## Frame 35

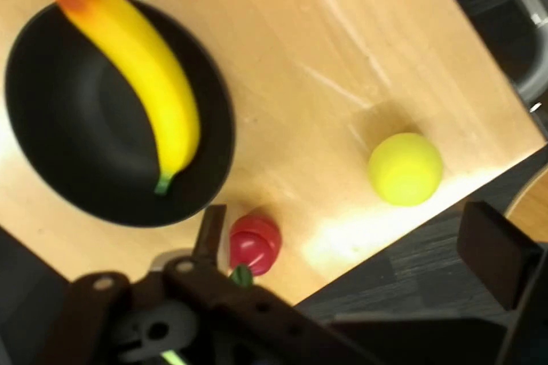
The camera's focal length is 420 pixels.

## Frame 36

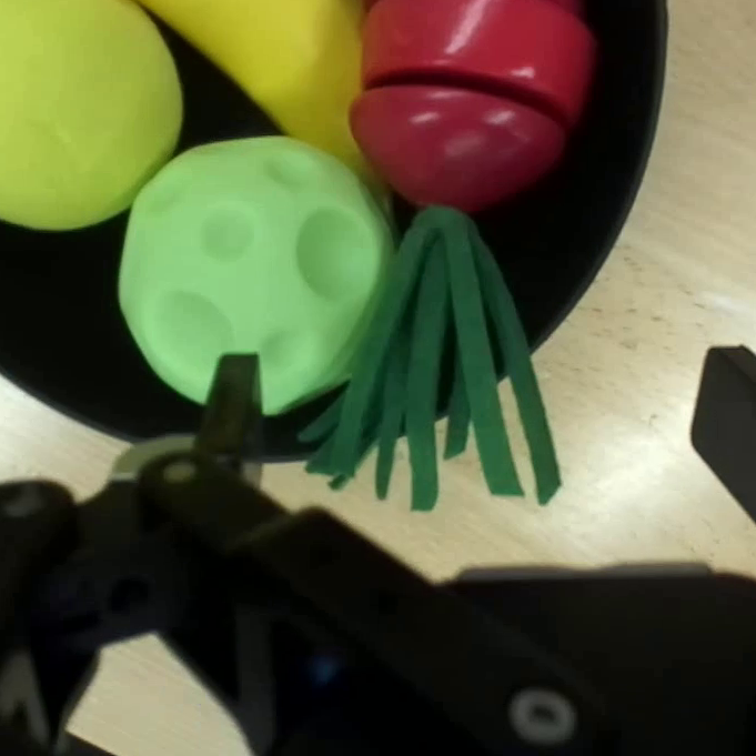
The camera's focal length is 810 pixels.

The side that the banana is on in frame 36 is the left.
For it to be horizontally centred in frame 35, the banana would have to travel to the right.
